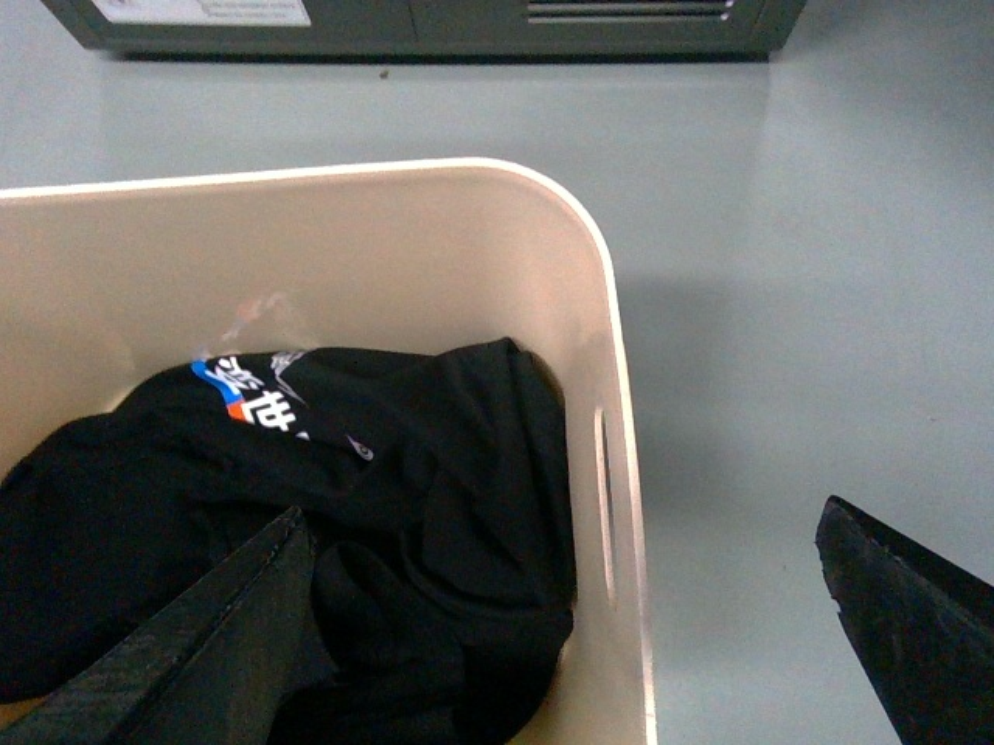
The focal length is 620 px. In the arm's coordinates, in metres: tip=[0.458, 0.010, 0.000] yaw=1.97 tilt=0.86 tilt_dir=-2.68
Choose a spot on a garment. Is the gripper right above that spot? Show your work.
Garment: at (389, 495)
Going straight down, the gripper lands at: (543, 570)
Error right in the picture ≈ -0.093 m
Error up in the picture ≈ 0.044 m
Picture right, in the arm's axes = (cos(yaw), sin(yaw)) = (cos(1.97), sin(1.97)) = (-0.389, 0.921)
Picture up, in the arm's axes = (-sin(yaw), cos(yaw)) = (-0.921, -0.389)
Move = error right · picture right + error up · picture up = -0.093 · (-0.389, 0.921) + 0.044 · (-0.921, -0.389) = (-0.004, -0.103) m
Goal = tip + move = (0.458, 0.010) + (-0.004, -0.103) = (0.454, -0.093) m
Length of the move = √((-0.004)² + (-0.103)²) = 0.103 m
Lined up (within 0.02 m)? 0.103 ≥ 0.02, so no
